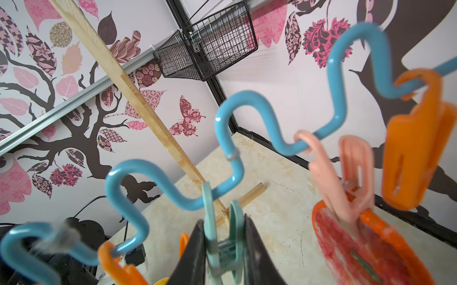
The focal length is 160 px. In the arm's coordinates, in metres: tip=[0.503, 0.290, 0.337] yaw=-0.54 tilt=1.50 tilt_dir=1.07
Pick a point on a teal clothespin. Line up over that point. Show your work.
Teal clothespin: pixel (222, 246)
Where the gripper would land: (223, 228)
Error right in the picture ≈ 0.000 m
Error up in the picture ≈ -0.009 m
Picture right, in the arm's axes = (cos(yaw), sin(yaw)) = (cos(-0.54), sin(-0.54)) = (0.858, -0.514)
Picture up, in the arm's axes = (-sin(yaw), cos(yaw)) = (0.514, 0.858)
Move = error right · picture right + error up · picture up = 0.000 · (0.858, -0.514) + (-0.009) · (0.514, 0.858) = (-0.005, -0.008) m
Goal = tip + move = (0.503, 0.290) + (-0.005, -0.008) = (0.498, 0.282) m
Distance to move = √((-0.005)² + (-0.008)²) = 0.009 m
Already lined up (within 0.02 m)? 0.009 < 0.02, so yes
